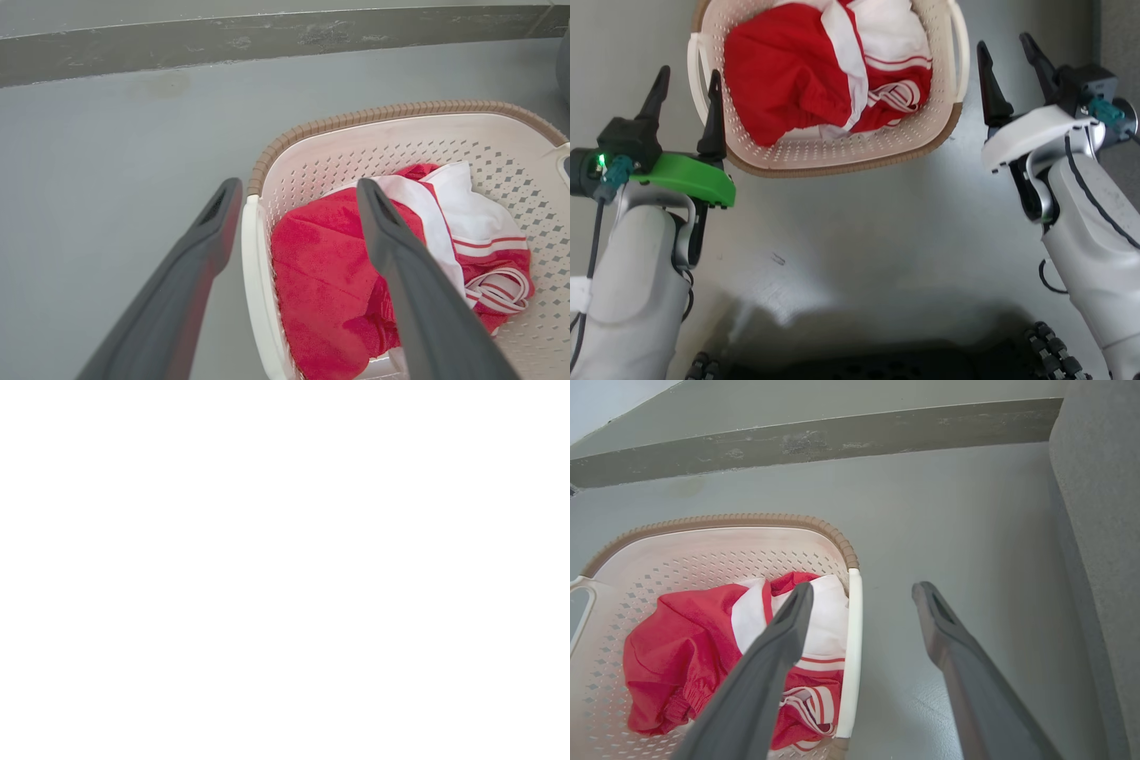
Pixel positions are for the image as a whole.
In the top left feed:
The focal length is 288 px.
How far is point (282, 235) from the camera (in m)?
0.258
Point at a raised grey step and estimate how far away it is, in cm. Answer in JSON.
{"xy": [266, 34], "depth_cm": 43.6}
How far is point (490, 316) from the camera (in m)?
0.280
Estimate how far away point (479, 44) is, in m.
0.534
